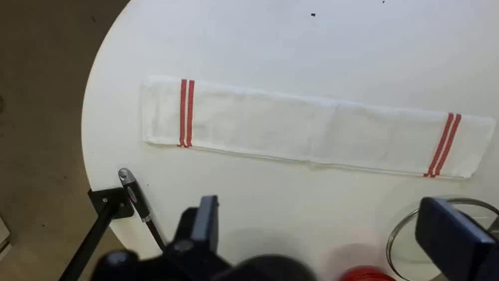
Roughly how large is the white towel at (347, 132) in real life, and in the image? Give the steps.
Real size ≈ 67.1 cm
Edges: (141, 107), (485, 150)
Size in pixels = √((485 - 141)² + (150 - 107)²) = 347 px
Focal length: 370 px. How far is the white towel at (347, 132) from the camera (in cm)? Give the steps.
Distance = focal length × real size / size in pixels = 370 × 67.1 / 347 = 71.5 cm
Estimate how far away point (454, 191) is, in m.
0.759
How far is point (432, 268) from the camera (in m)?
0.848
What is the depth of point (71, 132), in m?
1.539
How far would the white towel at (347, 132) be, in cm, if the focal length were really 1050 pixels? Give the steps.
Distance = focal length × real size / size in pixels = 1050 × 67.1 / 347 = 203.0 cm
